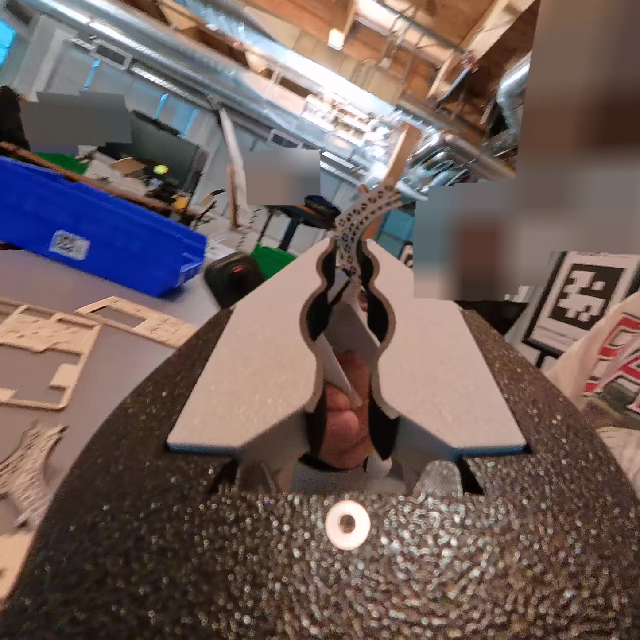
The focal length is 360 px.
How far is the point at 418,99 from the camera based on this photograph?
350.3 centimetres

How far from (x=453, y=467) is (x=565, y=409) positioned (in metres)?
0.028

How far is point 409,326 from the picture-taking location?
0.296 feet

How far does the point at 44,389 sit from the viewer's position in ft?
0.885

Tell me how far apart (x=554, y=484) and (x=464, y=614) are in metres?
0.027

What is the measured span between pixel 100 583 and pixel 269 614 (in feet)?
0.072

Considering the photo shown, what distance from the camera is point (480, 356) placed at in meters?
0.081

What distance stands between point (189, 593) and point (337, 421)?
0.154m

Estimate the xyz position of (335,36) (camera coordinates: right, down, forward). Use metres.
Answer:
(0.176, -2.961, 3.395)

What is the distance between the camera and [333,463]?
235 millimetres

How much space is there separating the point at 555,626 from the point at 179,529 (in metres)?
0.048

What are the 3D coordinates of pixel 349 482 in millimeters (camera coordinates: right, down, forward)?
(26, 127, 301)

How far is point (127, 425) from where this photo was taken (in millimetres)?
73

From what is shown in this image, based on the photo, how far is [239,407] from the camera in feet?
0.246

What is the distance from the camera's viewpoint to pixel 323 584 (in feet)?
0.160

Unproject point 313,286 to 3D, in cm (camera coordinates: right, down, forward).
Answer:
(-0.1, -1.1, 10.6)

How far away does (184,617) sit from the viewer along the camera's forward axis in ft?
0.157

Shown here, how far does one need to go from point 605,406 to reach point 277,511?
35.1 centimetres
